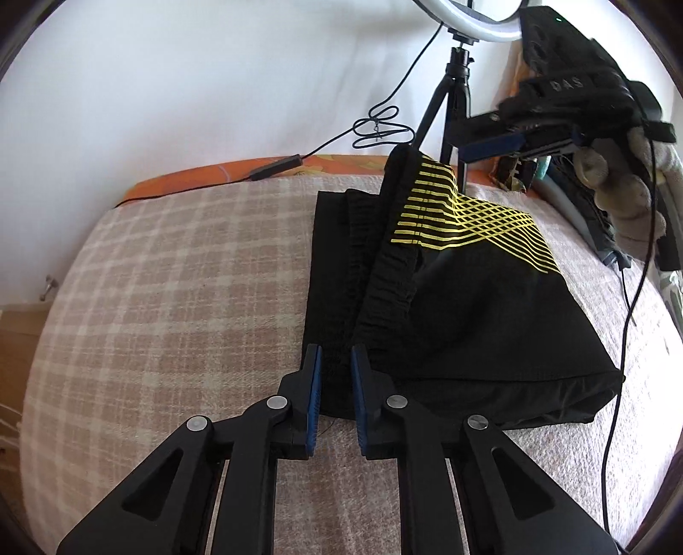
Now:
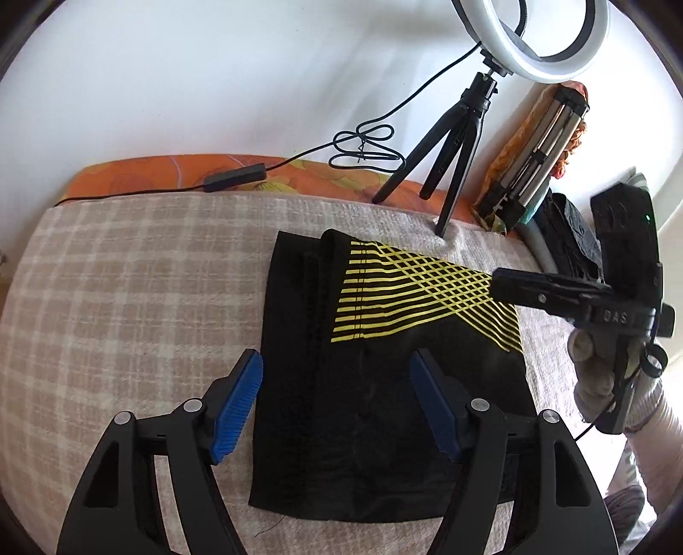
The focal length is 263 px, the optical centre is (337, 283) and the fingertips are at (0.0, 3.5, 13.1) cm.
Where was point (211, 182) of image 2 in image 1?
[256, 172]
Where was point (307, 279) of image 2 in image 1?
[353, 223]
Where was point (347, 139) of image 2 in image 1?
[363, 124]
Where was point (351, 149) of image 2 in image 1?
[368, 132]
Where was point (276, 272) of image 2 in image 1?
[322, 217]
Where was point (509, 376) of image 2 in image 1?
[553, 297]
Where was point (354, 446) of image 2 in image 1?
[401, 344]
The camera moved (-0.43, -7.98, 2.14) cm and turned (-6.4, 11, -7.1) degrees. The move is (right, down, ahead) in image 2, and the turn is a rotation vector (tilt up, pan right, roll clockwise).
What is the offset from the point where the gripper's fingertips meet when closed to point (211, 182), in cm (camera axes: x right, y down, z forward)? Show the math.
In image 1: (256, 172)
Lens distortion: significant, but it mostly cancels in the depth
With the camera's turn undone = (256, 172) rotated by (6.4, -11, 7.1) degrees = (208, 110)
Shift in y = 110 - 182 = -72 px
Pixels from centre = 110 - 283 = -173 px
Depth = (focal length * move down - pixels from centre * move ahead) / shift = (263 * (-7.98) - (-173) * 2.14) / (-72) = (-2098.74 - (-370.22)) / (-72) = -1728.52 / (-72) = 24.0 cm
Right of the camera: about -13.2 cm
Down from the camera: about -10.6 cm
From the fingertips = (right, down, depth) - fingertips = (-13.2, -10.6, 24.0) - (0.0, 3.5, 13.1) = (-13.2, -14.1, 10.9) cm
Would closing now pinch that exact spot? no
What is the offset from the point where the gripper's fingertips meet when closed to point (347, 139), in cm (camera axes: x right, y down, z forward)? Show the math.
In image 1: (363, 124)
Lens distortion: too large to triangulate
Depth: about 24.7 cm
Right of the camera: about 1.1 cm
Down from the camera: about -15.1 cm
From the fingertips = (right, down, depth) - fingertips = (1.1, -15.1, 24.7) - (0.0, 3.5, 13.1) = (1.1, -18.6, 11.6) cm
Would closing now pinch that exact spot? no
